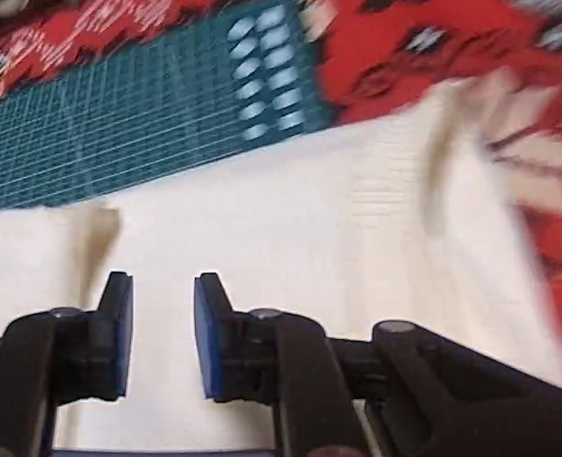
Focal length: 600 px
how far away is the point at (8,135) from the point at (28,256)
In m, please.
0.154 m
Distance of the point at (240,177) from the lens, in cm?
25.4 cm
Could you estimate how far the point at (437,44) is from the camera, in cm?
27.9 cm
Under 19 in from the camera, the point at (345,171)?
yes
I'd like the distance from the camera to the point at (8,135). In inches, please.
14.2 in
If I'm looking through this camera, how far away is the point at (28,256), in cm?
24.5 cm
